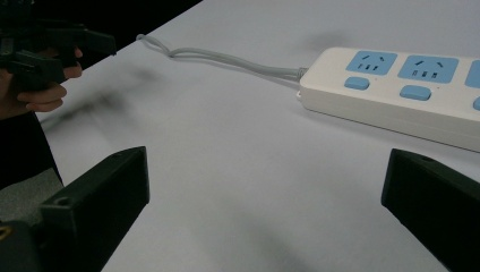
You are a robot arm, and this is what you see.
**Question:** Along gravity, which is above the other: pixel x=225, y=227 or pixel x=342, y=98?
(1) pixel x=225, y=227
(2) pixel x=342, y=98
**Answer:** (2)

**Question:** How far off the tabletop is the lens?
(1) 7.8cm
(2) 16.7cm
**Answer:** (2)

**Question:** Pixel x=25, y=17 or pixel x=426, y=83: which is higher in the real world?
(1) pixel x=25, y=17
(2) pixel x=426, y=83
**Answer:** (1)

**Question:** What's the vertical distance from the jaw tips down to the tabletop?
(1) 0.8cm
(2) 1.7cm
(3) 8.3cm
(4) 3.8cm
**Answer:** (3)

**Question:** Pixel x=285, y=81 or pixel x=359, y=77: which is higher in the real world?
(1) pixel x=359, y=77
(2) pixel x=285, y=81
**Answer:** (1)

